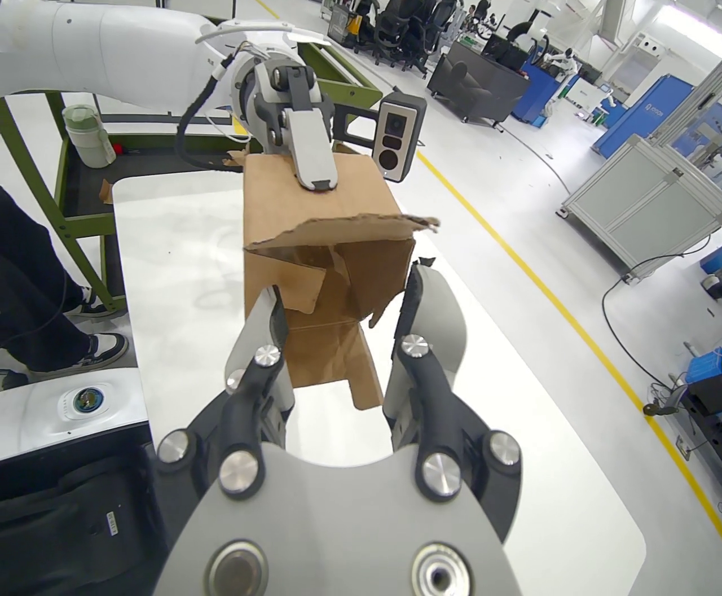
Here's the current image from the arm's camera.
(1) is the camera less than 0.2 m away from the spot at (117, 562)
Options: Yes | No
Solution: No
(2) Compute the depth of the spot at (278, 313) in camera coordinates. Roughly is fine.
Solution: 0.1 m.
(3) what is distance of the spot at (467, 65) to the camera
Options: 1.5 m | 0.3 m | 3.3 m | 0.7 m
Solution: 3.3 m
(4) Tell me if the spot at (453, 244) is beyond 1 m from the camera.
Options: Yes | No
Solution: Yes
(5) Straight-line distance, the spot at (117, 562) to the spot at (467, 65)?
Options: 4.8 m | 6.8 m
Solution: 4.8 m
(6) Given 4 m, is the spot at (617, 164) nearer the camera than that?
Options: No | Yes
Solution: Yes
